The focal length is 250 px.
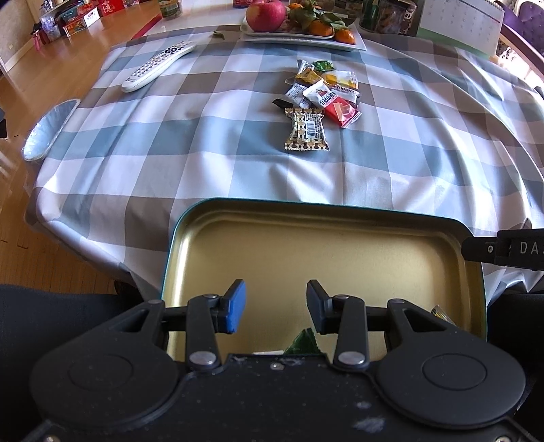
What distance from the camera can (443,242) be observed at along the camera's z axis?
0.817 ft

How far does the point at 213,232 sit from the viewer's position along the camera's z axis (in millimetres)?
246

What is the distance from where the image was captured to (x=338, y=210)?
233 millimetres

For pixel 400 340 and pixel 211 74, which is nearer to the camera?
pixel 400 340

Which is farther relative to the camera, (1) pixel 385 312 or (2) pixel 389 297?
(2) pixel 389 297

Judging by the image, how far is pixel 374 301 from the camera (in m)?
0.23

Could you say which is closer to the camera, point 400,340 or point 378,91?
point 400,340

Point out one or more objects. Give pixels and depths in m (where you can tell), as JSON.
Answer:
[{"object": "foil tray", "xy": [48, 130]}, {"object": "desk calendar", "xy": [459, 23]}, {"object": "white remote", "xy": [157, 66], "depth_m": 0.362}, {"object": "apple", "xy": [265, 14], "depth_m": 0.348}, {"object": "green wrapper", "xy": [300, 341], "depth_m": 0.181}, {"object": "white plate", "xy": [304, 38], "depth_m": 0.404}]

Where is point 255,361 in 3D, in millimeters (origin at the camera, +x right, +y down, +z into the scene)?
(-6, 37, 60)

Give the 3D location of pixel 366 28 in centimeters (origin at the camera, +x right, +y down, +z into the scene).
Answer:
(22.4, -49.9, 48.2)

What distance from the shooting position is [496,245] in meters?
0.12

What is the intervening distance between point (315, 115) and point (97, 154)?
0.33 meters

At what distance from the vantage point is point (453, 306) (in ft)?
0.72

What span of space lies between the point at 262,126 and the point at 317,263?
0.20 metres

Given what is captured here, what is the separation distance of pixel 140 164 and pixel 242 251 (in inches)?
7.62

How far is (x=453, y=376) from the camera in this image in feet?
0.14

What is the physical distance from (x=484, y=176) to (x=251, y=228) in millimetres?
370

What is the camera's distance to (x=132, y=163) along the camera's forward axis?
0.30m
